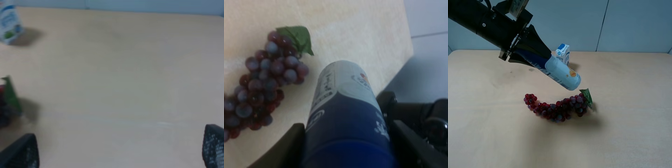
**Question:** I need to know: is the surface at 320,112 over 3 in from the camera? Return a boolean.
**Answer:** True

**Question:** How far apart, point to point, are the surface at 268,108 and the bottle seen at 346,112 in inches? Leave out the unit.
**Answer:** 8.2

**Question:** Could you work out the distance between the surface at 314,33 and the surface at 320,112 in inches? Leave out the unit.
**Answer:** 12.3

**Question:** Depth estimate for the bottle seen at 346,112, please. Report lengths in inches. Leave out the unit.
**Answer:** 4.1

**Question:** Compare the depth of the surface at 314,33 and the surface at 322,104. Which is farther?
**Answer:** surface at 314,33

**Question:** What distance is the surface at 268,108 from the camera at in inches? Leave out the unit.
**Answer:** 11.3

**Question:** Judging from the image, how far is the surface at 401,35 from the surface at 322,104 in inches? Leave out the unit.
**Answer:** 24.7

